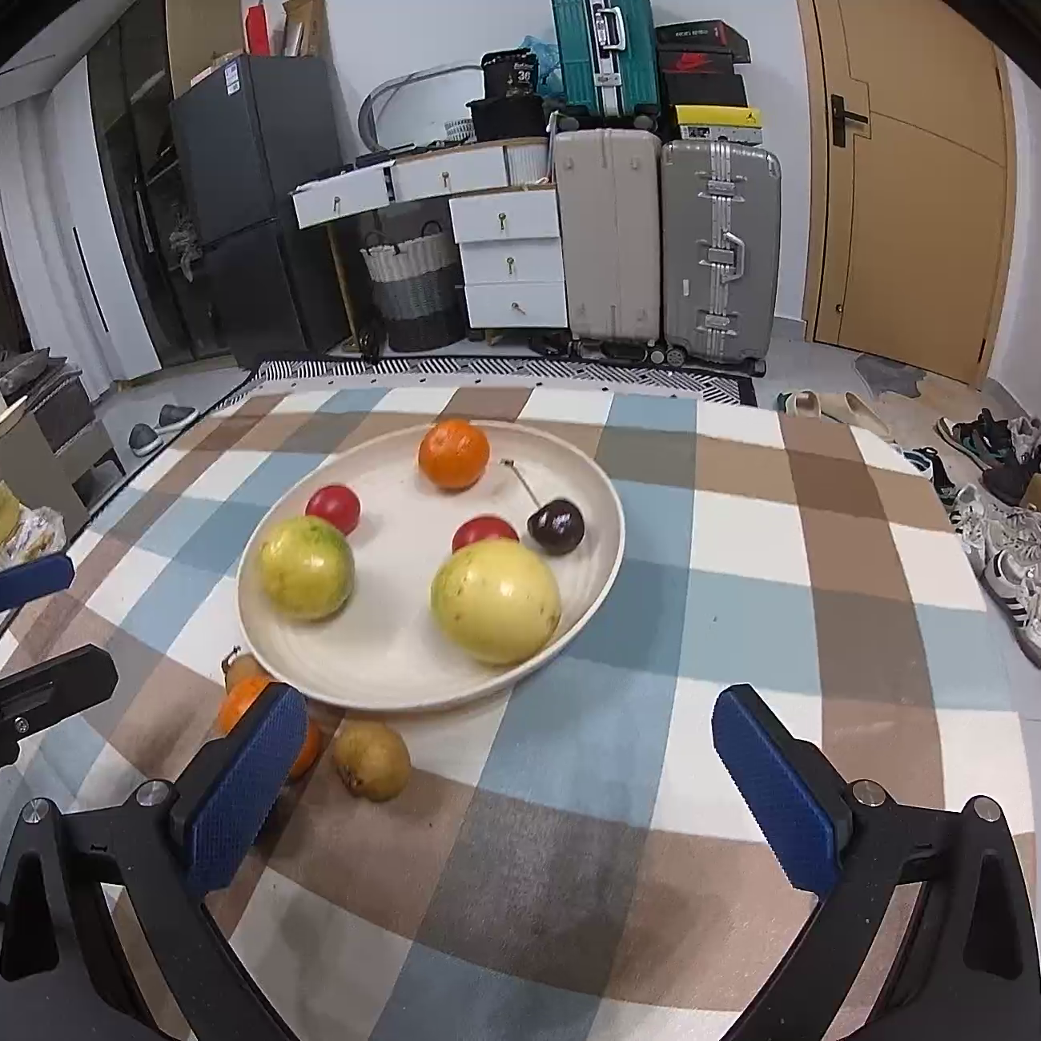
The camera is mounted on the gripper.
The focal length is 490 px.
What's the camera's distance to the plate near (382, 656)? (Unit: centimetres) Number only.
21
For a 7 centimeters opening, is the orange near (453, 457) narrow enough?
Yes
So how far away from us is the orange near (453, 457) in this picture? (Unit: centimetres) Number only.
27
